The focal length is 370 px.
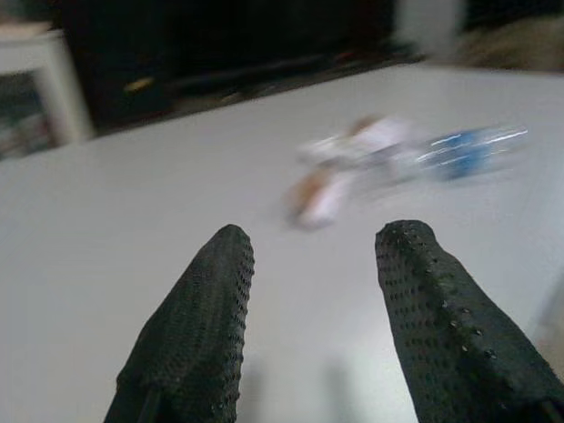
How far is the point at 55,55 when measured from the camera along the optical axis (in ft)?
3.116

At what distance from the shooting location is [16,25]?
96.9cm

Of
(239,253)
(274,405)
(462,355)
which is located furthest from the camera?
(274,405)

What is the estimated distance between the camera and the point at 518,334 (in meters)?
0.061

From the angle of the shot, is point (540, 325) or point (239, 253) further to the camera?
point (540, 325)

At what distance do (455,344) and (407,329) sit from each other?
0.066 ft

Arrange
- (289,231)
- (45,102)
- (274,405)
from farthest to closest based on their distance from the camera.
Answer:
(45,102), (289,231), (274,405)

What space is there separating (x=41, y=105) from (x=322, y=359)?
3.523ft

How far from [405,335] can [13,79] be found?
45.66 inches

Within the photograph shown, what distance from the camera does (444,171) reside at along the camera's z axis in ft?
1.408

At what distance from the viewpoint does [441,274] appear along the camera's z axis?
7.1cm

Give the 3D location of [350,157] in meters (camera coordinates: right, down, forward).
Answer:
(0.086, -0.067, 0.473)

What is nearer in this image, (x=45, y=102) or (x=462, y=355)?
(x=462, y=355)

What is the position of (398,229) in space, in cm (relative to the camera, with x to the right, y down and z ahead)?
(2.8, 0.4, 9.0)

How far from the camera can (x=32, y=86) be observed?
3.145ft

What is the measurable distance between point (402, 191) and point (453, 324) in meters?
0.351

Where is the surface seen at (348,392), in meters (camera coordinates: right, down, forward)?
(0.035, 0.096, 0.197)

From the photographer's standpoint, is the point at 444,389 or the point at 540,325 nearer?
the point at 444,389

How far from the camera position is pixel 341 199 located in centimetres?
39.1

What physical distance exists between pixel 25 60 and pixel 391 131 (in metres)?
0.932

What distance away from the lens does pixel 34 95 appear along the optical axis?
968 mm

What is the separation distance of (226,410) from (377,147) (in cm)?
43.4

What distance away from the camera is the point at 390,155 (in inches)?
18.38
